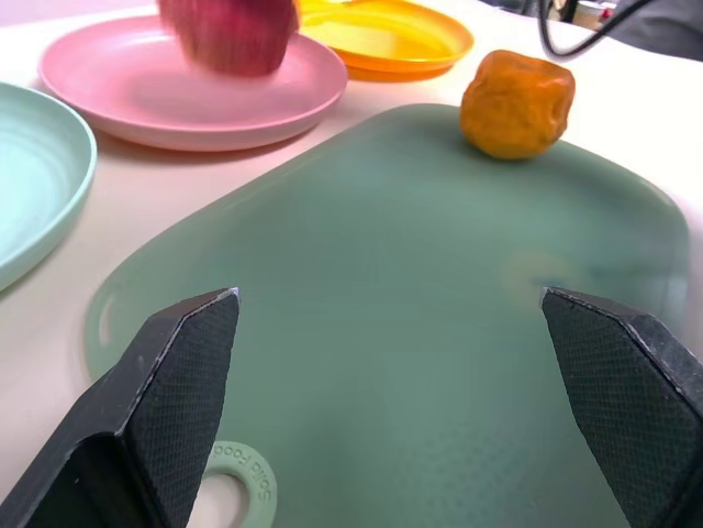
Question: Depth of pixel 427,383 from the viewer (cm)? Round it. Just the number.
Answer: 16

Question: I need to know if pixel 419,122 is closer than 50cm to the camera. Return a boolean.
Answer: True

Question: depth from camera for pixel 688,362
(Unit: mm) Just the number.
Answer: 65

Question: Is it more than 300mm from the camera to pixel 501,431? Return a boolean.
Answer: False

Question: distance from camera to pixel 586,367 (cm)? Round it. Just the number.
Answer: 8

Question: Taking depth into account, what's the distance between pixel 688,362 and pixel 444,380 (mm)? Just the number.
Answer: 99

